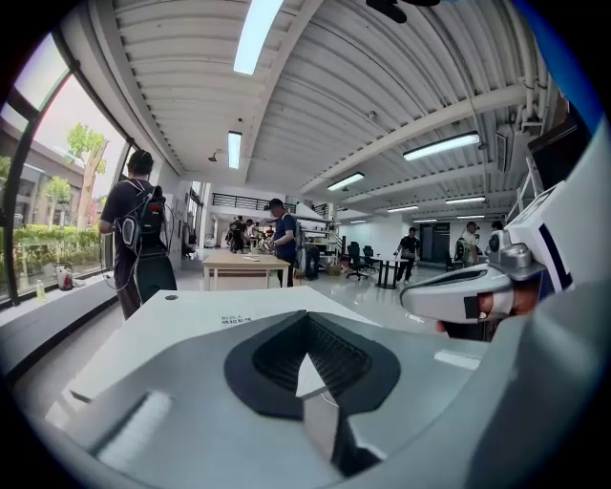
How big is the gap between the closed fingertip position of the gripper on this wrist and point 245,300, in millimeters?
582

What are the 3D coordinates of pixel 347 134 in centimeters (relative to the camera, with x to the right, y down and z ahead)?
(73.5, -181.2, 203.1)

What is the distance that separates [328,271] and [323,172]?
2.996m

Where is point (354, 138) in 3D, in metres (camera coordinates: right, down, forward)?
(0.879, -1.798, 2.121)

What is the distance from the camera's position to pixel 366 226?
5.295 m

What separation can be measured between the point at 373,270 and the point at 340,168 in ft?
13.831

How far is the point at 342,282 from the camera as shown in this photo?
12.565 feet

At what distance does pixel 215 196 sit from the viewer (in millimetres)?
4646

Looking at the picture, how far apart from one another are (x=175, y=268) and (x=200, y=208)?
2.732m

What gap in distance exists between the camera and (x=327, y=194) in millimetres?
4922

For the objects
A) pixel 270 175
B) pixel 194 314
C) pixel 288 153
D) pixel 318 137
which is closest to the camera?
pixel 194 314

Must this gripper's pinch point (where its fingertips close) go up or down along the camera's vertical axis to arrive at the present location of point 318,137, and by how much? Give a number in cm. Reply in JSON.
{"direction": "up", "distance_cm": 189.9}

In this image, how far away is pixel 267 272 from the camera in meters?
2.549

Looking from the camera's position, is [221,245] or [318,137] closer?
[318,137]

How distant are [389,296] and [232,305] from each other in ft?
10.719

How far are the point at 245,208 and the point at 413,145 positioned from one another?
5.243 m

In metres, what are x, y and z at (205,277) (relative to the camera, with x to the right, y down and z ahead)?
(-1.046, 0.376, 1.341)

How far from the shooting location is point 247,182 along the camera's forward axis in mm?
4151

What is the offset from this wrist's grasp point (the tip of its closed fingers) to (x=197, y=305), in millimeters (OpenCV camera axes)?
(-424, 192, 350)

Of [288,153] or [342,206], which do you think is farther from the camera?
[342,206]

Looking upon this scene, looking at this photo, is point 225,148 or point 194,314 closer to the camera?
point 194,314

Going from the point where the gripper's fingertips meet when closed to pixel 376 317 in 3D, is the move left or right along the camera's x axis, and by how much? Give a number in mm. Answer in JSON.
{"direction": "right", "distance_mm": 1113}

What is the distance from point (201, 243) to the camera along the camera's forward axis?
4.660 m

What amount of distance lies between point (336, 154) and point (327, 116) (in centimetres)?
103.9

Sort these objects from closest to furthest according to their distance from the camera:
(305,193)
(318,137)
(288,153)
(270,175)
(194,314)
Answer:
1. (194,314)
2. (318,137)
3. (288,153)
4. (270,175)
5. (305,193)

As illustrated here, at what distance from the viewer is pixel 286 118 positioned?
1794mm

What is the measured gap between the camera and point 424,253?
5.078m
